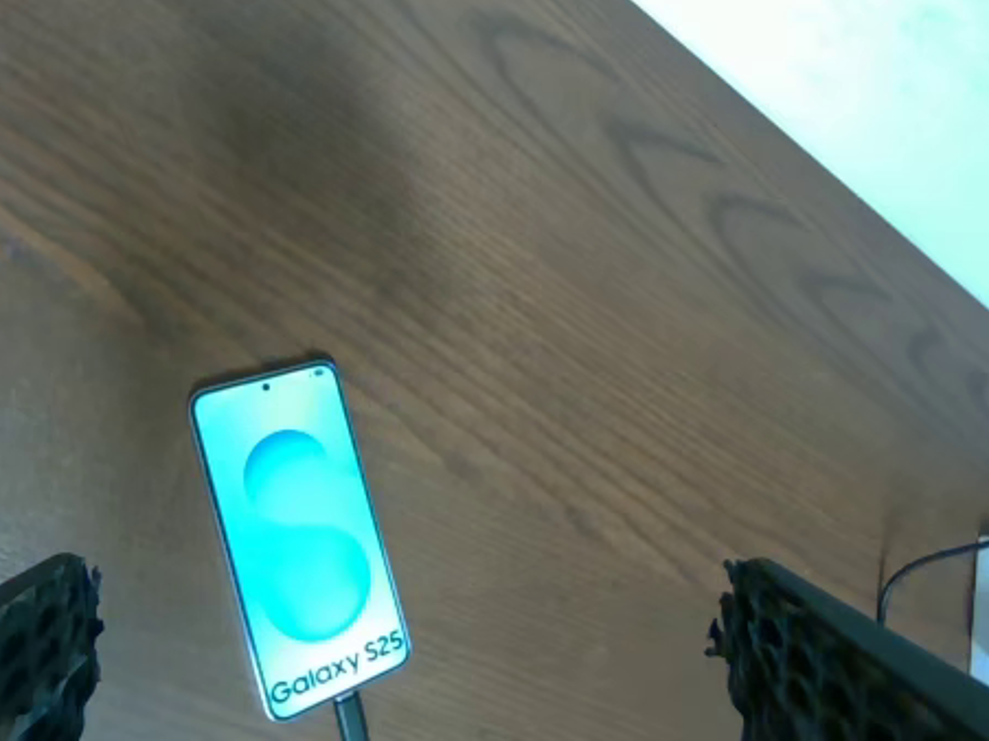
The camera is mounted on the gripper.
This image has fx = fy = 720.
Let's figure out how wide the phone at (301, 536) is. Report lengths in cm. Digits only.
6.7
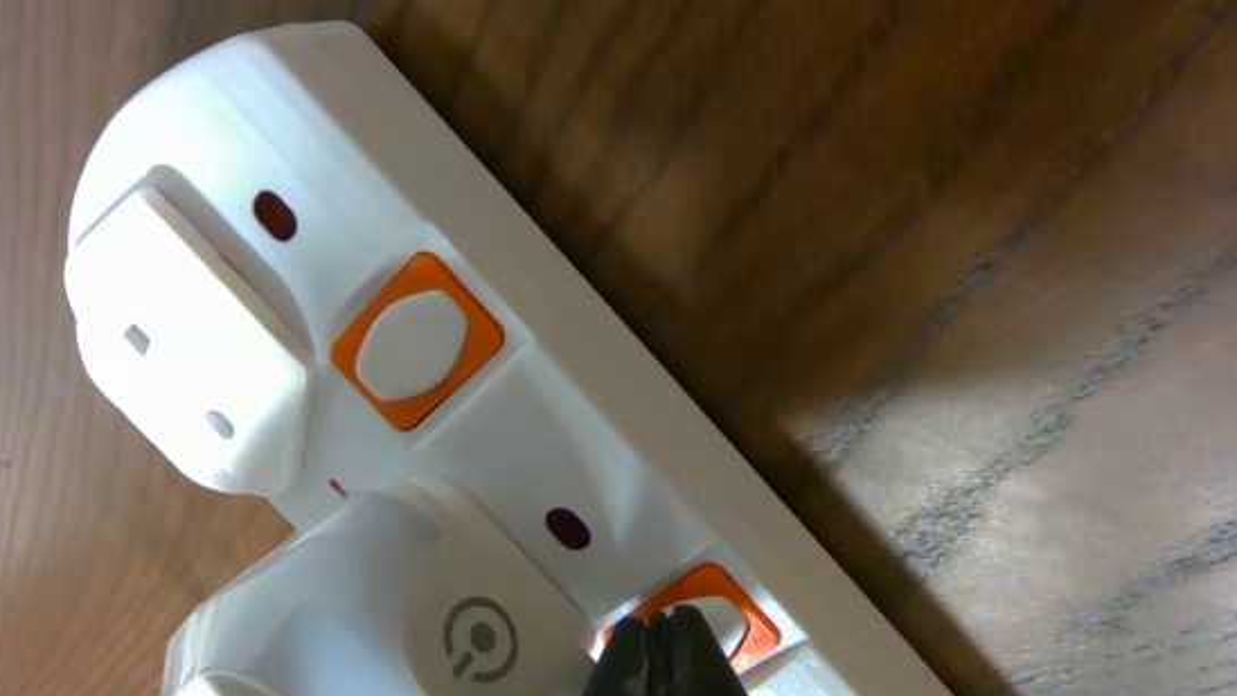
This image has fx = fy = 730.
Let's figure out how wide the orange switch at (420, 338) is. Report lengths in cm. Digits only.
1.5
